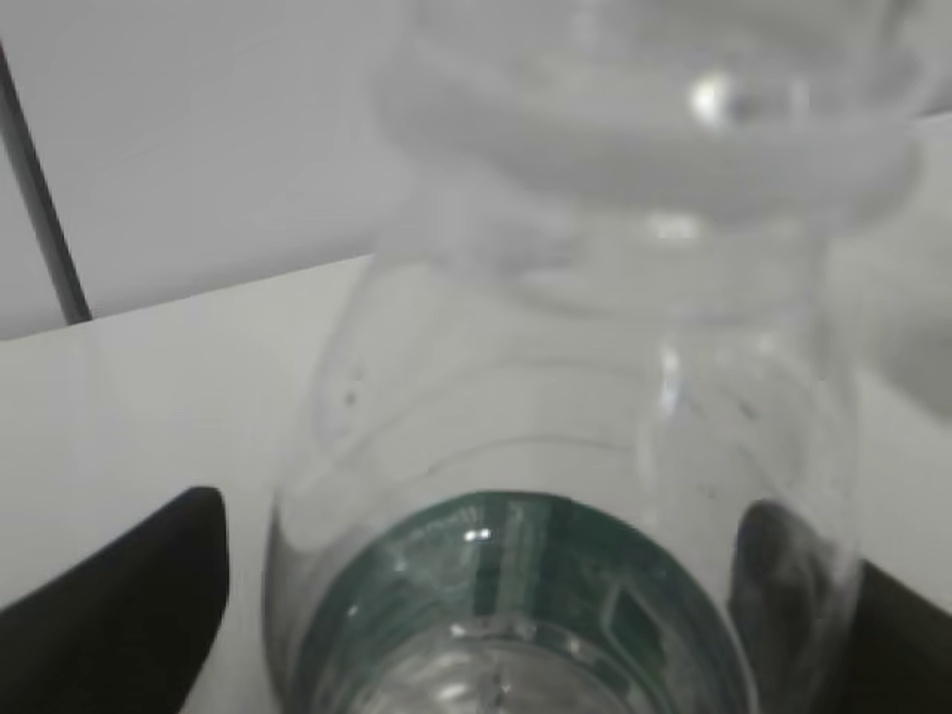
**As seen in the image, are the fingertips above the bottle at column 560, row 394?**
No.

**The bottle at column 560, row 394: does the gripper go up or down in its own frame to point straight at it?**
Down.

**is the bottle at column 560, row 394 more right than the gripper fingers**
Yes.

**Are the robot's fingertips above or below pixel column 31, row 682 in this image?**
Above.

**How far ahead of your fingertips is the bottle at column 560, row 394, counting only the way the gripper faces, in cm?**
12.3 centimeters.

